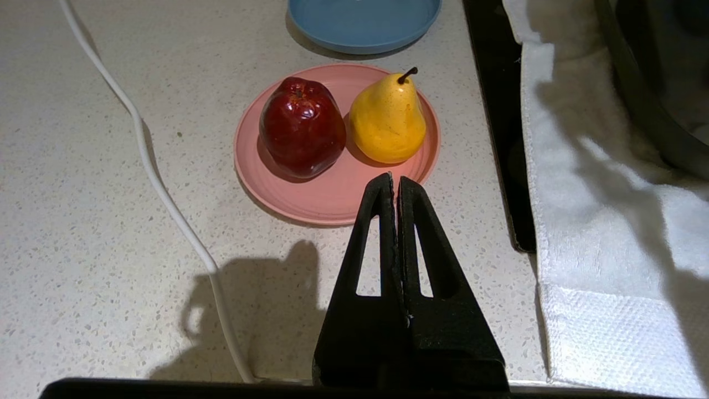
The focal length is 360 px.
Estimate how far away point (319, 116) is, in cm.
28.9
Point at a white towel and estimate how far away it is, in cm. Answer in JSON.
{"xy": [621, 208], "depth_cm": 30.4}
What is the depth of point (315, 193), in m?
0.336
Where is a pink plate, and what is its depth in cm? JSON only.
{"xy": [318, 201], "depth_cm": 33.2}
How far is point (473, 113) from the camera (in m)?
0.374
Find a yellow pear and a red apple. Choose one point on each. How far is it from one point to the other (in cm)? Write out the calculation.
Yellow pear: pixel (388, 122), depth: about 31.5 cm
Red apple: pixel (301, 126), depth: about 28.2 cm
Offset in the image plane: about 7.1 cm
Depth offset = 31.5 - 28.2 = 3.3 cm
Total distance = sqrt(offset in the image plane^2 + depth offset^2) = sqrt(7.1^2 + 3.3^2) = 7.8 cm
